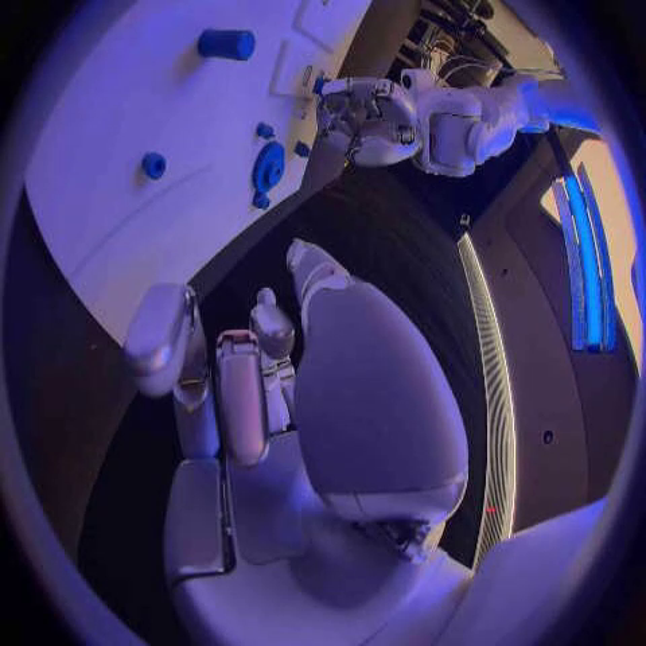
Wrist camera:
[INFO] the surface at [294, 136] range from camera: 0.224 metres
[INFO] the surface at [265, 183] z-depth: 0.217 metres
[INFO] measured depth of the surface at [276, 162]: 0.204 metres
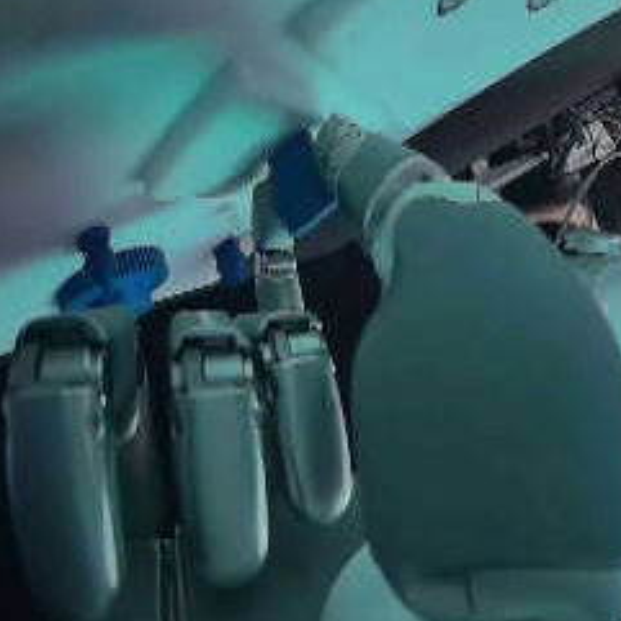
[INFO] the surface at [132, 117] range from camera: 0.083 metres
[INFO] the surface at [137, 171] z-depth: 0.109 metres
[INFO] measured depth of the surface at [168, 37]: 0.066 metres
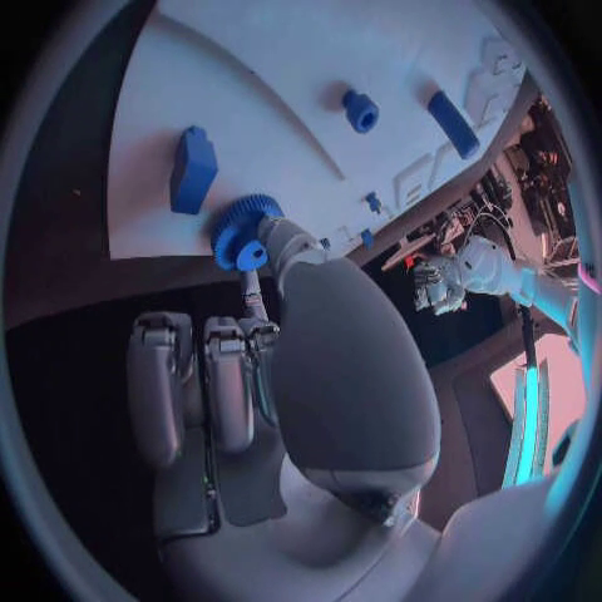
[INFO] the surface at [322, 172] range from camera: 0.109 metres
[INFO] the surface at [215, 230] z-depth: 0.109 metres
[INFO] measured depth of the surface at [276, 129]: 0.067 metres
